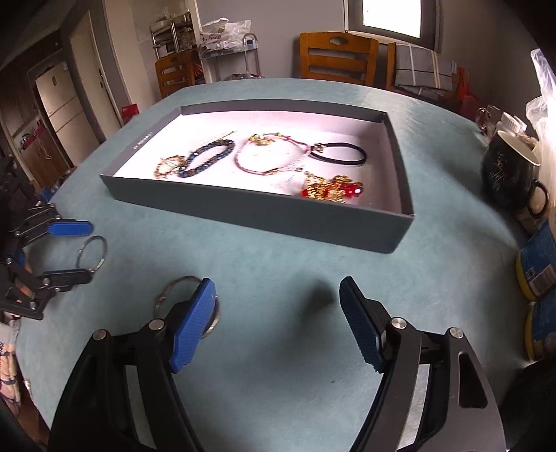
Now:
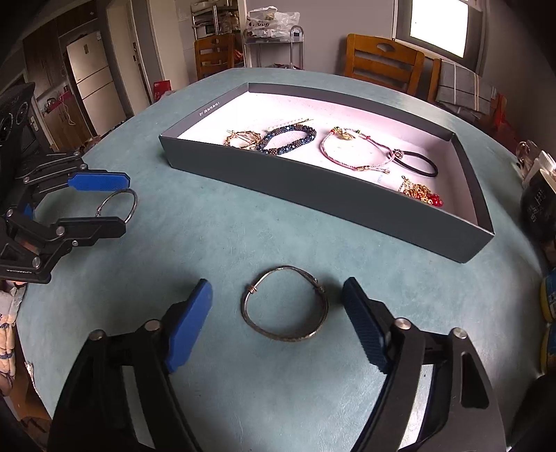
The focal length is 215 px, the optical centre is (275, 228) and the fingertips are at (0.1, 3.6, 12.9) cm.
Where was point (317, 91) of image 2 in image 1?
[242, 102]
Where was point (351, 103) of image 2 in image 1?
[274, 107]
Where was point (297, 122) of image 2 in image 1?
[219, 138]
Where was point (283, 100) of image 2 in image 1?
[212, 117]
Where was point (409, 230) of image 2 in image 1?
[306, 228]
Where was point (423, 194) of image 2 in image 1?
[333, 186]
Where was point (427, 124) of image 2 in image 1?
[356, 111]
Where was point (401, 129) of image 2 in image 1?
[327, 121]
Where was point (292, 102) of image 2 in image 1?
[220, 117]
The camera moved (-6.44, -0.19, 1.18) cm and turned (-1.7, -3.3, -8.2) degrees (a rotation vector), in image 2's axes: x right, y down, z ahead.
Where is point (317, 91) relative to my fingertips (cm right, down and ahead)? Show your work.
Same point in image 1: (242, 102)
Lens distortion: too large to triangulate
Depth ≈ 23.3 cm
Right of the camera ≈ 5.3 cm
Down from the camera ≈ -17.6 cm
Offset = (right, down, depth) - fingertips = (5.3, -17.6, 23.3) - (0.1, 3.6, 12.9) = (5.2, -21.2, 10.4) cm
Between the fingers? no
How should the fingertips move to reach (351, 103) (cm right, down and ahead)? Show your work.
Same point in image 1: (274, 107)
Lens distortion: too large to triangulate
Depth ≈ 22.4 cm
Right of the camera ≈ 9.5 cm
Down from the camera ≈ -15.7 cm
Offset = (right, down, depth) - fingertips = (9.5, -15.7, 22.4) - (0.1, 3.6, 12.9) = (9.4, -19.3, 9.5) cm
Between the fingers? no
